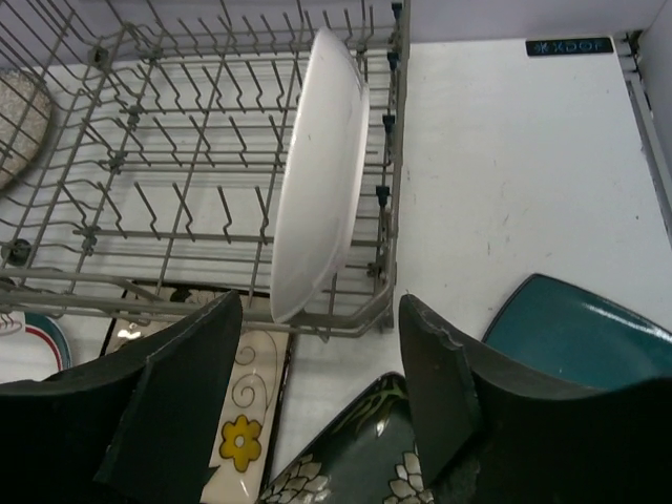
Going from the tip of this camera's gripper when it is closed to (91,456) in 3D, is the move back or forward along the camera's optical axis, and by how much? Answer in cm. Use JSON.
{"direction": "back", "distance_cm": 8.9}

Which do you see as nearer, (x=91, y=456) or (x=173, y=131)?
(x=91, y=456)

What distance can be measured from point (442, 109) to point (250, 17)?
12.16 inches

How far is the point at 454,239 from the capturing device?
0.47m

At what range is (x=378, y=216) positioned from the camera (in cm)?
47.8

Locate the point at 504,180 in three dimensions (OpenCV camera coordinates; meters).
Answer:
(0.201, -0.093, 0.490)

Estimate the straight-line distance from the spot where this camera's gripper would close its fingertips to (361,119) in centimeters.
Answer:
12.0

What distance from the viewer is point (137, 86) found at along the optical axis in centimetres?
62.4

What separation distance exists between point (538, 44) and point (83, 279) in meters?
0.67

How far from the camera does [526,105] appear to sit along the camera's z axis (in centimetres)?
52.9

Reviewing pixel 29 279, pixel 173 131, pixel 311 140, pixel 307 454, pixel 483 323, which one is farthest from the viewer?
pixel 173 131

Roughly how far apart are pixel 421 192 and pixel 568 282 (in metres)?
0.19

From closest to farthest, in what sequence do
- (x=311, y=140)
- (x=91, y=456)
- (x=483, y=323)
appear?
1. (x=91, y=456)
2. (x=311, y=140)
3. (x=483, y=323)

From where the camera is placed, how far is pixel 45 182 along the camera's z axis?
585mm

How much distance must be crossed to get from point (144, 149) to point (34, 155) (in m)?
0.17

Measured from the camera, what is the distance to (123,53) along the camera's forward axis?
0.64 m

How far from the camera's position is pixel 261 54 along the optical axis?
619 mm

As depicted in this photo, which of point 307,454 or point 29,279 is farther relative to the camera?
point 29,279

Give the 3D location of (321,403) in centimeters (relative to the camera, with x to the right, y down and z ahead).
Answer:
(-1.5, 14.7, 41.6)

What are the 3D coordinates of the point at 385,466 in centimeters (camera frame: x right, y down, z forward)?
(4.6, 19.3, 37.7)

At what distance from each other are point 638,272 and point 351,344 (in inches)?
12.24

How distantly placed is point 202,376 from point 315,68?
0.494 ft

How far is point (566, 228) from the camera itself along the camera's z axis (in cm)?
45.6

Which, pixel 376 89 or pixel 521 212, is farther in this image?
pixel 376 89

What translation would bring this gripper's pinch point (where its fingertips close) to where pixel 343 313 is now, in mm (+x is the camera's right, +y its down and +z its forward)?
(15, 44, 301)

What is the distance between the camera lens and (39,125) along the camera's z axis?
0.62m

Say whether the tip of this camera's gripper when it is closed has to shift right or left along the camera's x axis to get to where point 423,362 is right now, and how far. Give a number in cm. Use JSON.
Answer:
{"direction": "right", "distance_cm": 2.8}
